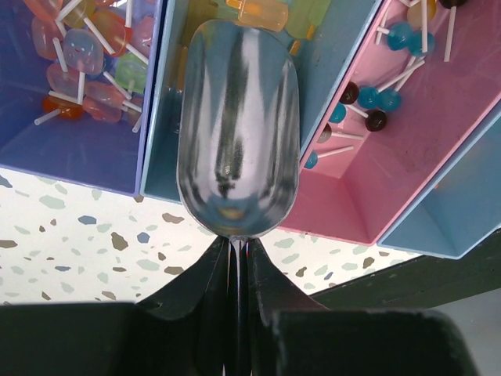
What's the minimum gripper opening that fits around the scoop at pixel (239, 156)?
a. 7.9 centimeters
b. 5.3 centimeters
b.
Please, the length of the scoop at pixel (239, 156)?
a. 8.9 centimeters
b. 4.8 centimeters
a.
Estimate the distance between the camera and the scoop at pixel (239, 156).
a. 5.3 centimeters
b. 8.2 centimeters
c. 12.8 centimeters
c.
